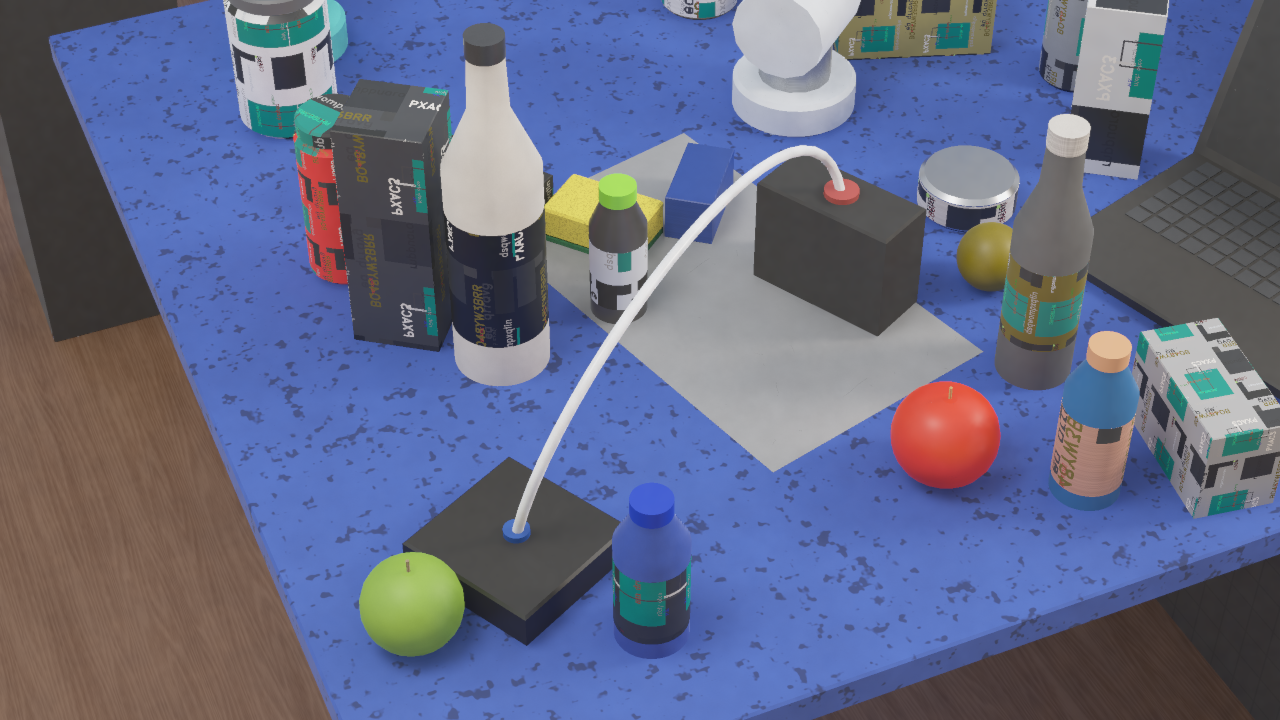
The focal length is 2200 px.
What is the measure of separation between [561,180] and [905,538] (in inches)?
19.91

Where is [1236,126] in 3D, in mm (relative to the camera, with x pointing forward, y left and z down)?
(1900, -515, -202)

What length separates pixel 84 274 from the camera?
3016 mm

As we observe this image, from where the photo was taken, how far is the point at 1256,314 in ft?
5.804

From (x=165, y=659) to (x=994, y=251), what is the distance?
1.298 meters

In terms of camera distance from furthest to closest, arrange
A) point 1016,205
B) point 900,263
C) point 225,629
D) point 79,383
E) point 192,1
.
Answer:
point 192,1 → point 79,383 → point 225,629 → point 1016,205 → point 900,263

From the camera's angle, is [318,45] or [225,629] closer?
[318,45]

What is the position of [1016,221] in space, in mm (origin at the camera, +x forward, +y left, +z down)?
(1649, -282, -104)

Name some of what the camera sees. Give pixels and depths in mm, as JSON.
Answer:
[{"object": "ball", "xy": [985, 255], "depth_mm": 1772}, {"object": "bottle", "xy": [495, 226], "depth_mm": 1620}]

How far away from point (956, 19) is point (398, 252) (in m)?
0.636

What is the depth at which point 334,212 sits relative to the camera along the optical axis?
5.779ft

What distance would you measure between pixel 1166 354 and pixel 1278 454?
4.29 inches

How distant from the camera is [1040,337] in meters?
1.684

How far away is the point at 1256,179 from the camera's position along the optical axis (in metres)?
1.896

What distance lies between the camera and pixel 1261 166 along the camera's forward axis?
189.0 centimetres

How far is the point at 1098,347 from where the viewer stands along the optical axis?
5.073 ft

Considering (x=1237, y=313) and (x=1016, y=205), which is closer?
(x=1237, y=313)

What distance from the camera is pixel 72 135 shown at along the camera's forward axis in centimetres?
287.3
